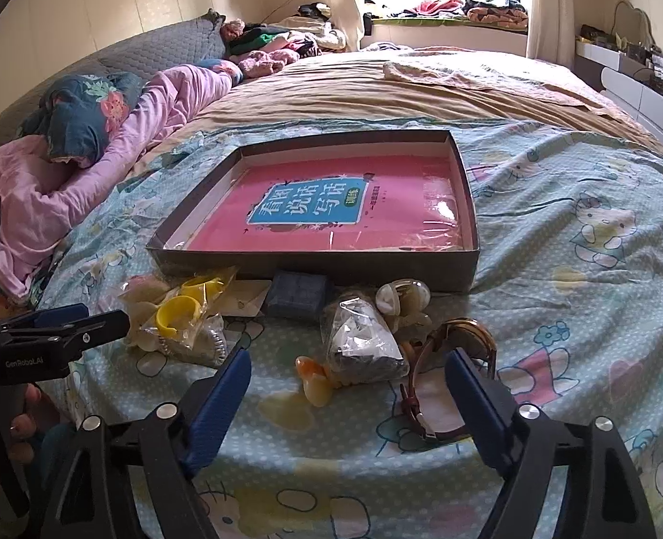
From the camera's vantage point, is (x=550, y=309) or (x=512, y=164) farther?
(x=512, y=164)

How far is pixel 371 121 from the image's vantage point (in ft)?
1.540

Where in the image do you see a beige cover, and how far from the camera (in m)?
(399,91), 0.590 m

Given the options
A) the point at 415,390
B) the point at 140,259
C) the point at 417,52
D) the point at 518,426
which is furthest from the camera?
the point at 417,52

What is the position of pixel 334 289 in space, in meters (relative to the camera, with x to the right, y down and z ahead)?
(0.002, 0.015, 0.220)

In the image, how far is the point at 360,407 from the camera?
0.508 ft

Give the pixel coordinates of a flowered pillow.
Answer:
(85, 120)

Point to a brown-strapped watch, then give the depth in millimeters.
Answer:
(466, 339), 159 millimeters

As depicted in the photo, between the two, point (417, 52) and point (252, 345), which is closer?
point (252, 345)

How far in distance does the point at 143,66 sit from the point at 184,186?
1.469 m

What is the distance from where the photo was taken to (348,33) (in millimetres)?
1818

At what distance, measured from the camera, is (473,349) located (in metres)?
0.159

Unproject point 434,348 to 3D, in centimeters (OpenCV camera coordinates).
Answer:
(6.4, 4.9, 17.1)

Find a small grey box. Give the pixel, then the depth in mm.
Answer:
[299,294], 202 mm

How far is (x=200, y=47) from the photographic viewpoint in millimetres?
1393

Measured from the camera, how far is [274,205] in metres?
0.317

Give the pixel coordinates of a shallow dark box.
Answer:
(313, 267)

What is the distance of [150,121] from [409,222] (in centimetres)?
86.8

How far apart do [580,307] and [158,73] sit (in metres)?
1.270

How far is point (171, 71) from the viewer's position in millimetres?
783

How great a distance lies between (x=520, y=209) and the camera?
242 millimetres

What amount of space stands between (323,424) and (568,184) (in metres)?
0.353
